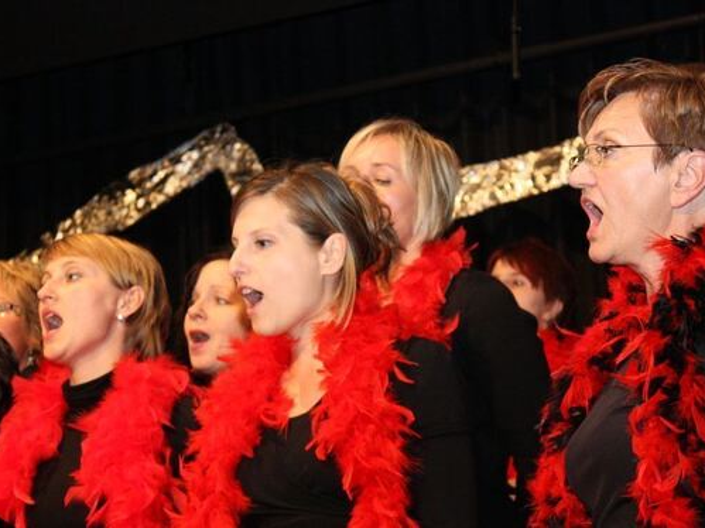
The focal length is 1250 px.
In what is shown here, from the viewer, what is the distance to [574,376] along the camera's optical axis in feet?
6.46

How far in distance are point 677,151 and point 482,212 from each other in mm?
2364

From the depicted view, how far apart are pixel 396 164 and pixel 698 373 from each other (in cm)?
125

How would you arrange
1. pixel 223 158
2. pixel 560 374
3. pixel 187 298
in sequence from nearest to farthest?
1. pixel 560 374
2. pixel 187 298
3. pixel 223 158

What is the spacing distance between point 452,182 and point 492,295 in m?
0.35

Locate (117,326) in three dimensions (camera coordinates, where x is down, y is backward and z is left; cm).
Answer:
(14, -286, 53)

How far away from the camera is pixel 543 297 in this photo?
374 cm

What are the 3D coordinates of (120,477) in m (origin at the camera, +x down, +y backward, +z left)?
(0.43, -2.51, 0.46)

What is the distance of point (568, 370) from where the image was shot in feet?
6.57

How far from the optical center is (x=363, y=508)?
1995 millimetres

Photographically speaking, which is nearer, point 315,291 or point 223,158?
point 315,291

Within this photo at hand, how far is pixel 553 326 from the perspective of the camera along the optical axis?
3765 mm

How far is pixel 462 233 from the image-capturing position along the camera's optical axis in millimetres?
2717

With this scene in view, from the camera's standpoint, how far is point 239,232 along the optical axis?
2.30 metres

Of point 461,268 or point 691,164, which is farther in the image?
point 461,268

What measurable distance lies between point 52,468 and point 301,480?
0.79 meters

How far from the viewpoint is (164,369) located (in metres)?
2.72

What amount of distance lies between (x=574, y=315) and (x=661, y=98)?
201cm

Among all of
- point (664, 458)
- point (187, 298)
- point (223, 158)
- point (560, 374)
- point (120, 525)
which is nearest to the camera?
point (664, 458)

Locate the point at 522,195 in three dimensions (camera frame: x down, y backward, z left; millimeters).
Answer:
(-217, -3965, -537)

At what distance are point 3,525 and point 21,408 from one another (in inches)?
34.9

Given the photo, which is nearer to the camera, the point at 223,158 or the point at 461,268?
the point at 461,268

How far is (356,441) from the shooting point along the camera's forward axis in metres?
2.02
